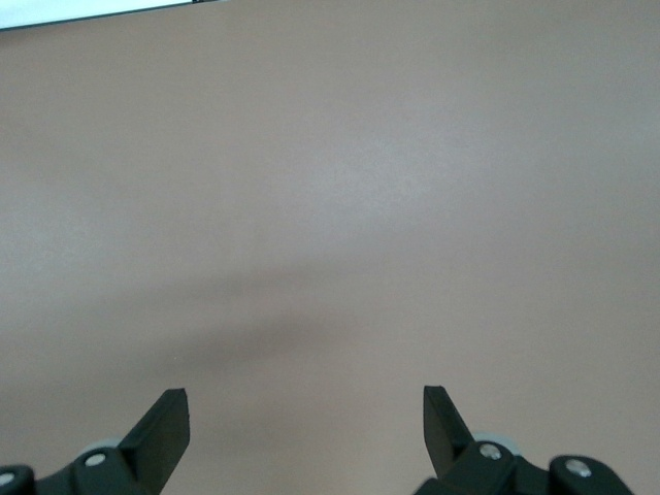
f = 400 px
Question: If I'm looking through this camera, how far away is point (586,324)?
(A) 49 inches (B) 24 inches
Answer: (B) 24 inches

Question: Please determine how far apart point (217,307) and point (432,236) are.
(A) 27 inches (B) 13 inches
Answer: (B) 13 inches

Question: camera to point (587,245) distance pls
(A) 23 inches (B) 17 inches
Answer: (A) 23 inches

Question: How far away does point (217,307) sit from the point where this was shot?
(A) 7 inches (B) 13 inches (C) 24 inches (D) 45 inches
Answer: (C) 24 inches

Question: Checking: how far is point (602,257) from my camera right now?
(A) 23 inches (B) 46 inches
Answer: (A) 23 inches

